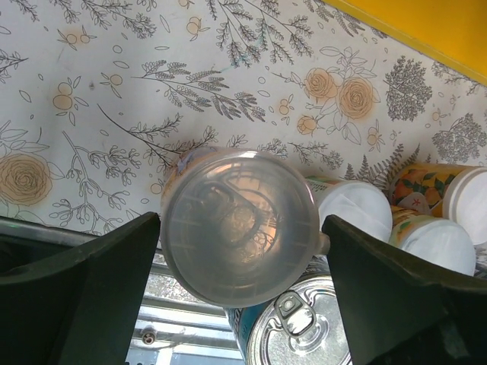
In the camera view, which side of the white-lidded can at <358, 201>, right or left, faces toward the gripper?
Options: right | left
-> left
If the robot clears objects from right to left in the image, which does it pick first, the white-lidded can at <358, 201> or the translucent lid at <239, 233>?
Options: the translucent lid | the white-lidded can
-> the white-lidded can
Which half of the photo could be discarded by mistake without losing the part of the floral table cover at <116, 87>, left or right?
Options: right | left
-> right
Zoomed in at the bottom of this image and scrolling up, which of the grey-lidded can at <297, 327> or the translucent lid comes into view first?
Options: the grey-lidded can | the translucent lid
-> the grey-lidded can
